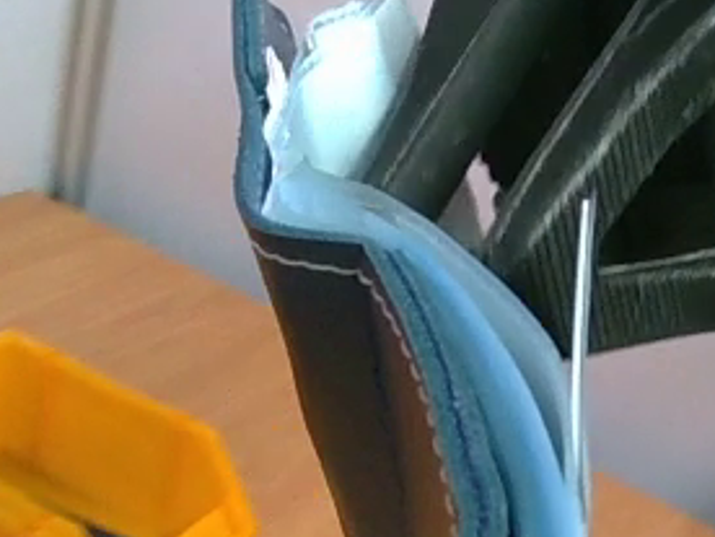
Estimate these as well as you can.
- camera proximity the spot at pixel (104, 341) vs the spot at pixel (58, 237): The spot at pixel (104, 341)
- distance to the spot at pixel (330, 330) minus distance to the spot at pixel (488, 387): 27 millimetres
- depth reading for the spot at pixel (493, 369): 76 millimetres
